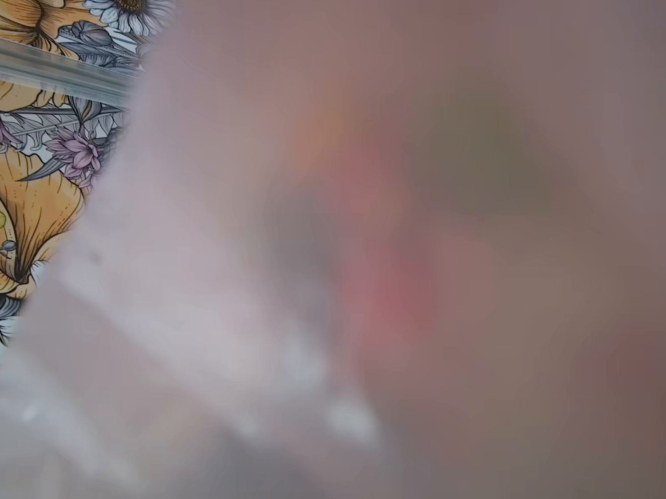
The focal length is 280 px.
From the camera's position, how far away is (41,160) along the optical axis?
1.460ft

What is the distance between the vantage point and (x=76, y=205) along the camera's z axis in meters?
0.473

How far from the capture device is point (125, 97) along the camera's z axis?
537mm

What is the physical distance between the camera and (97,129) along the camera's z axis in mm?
507

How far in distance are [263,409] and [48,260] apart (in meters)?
0.518

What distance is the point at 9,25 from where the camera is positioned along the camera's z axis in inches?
15.28

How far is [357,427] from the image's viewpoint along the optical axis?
0.495 feet

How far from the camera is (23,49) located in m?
0.421

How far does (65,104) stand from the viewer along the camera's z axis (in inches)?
18.76

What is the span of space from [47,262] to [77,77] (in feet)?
0.996

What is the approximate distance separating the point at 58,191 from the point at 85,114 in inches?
5.69

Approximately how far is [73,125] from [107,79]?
0.102m

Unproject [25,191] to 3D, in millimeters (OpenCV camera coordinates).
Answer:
(-498, -89, 426)

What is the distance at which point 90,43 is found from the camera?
0.440 metres

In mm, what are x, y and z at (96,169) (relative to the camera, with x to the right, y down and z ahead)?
(-440, -138, 500)

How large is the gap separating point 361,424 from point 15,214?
597 millimetres

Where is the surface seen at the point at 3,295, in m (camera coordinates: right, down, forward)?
(-0.506, 0.065, 0.394)
